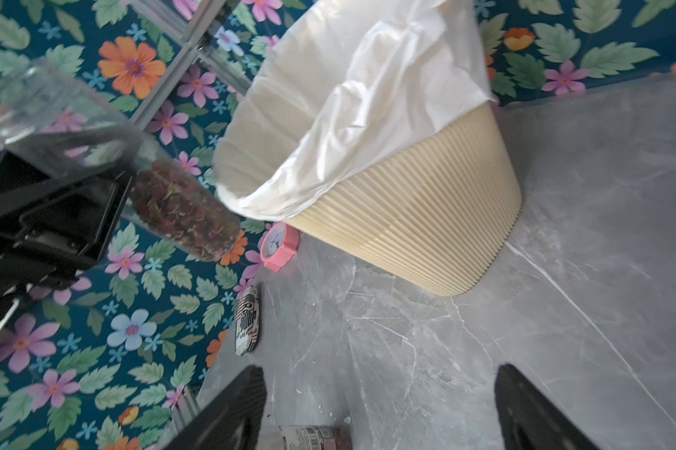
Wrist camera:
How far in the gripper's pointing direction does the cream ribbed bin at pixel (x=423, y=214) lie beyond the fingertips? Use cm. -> about 17.8 cm
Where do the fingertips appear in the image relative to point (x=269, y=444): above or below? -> above
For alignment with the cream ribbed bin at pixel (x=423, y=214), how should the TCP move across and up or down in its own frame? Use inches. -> 1.9 in to the right, 1.1 in down
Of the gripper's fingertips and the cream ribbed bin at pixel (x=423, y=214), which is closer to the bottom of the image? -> the gripper's fingertips
